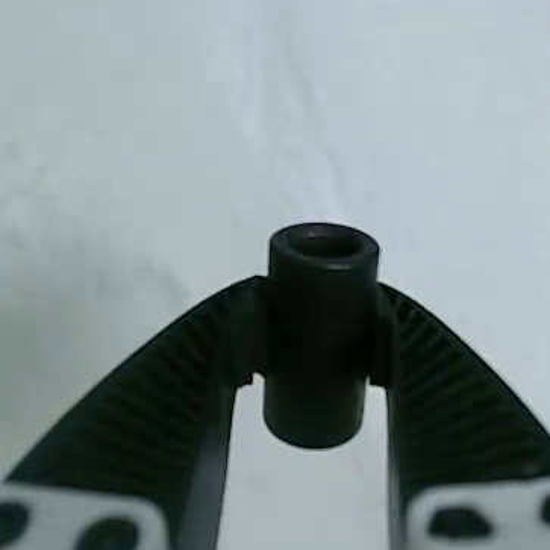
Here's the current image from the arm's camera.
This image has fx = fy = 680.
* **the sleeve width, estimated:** 2 cm
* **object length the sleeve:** 5 cm
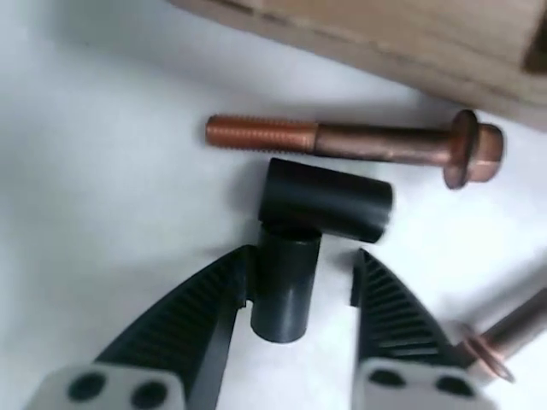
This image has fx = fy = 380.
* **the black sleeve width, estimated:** 2 cm
